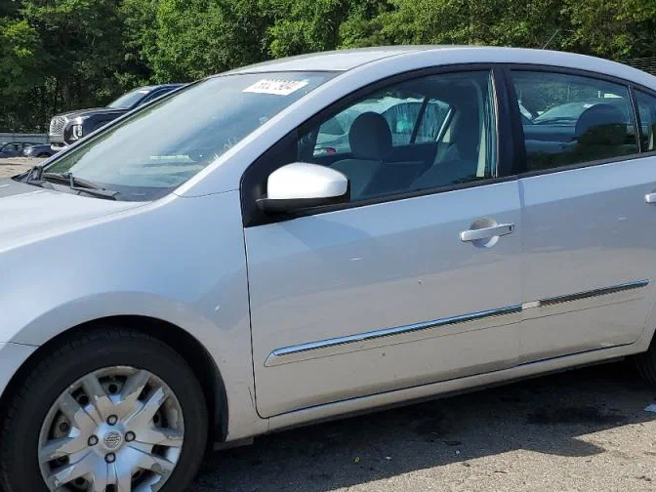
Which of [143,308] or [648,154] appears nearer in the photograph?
[143,308]

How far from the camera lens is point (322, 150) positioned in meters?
4.10

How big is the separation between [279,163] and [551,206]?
1.24m

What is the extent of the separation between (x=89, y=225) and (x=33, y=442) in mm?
766

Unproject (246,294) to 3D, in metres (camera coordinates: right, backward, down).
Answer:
(-0.29, -3.73, 0.17)

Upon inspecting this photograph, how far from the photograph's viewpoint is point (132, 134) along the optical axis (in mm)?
4719

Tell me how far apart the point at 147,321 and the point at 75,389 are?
13.5 inches

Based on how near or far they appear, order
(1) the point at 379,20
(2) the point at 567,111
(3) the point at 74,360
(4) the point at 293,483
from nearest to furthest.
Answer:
1. (3) the point at 74,360
2. (4) the point at 293,483
3. (2) the point at 567,111
4. (1) the point at 379,20

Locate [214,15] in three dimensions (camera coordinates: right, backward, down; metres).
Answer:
(-6.42, -59.32, -12.97)

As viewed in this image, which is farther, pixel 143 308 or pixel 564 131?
pixel 564 131

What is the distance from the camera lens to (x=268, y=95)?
4.36 m

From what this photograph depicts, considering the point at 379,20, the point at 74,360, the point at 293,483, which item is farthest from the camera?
the point at 379,20

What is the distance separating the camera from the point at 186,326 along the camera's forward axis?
3.62 m

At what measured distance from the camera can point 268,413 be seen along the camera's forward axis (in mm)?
3866

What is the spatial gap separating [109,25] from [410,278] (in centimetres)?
6079

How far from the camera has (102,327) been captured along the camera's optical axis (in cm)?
351

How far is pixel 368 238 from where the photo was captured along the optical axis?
13.1 ft

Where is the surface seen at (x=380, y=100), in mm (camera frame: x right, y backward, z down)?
(211, -4346, -596)

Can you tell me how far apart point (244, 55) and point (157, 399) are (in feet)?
190

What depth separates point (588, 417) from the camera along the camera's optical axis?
4.90m

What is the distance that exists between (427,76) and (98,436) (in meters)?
2.05

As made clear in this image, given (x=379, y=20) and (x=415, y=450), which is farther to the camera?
(x=379, y=20)

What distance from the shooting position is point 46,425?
339 cm
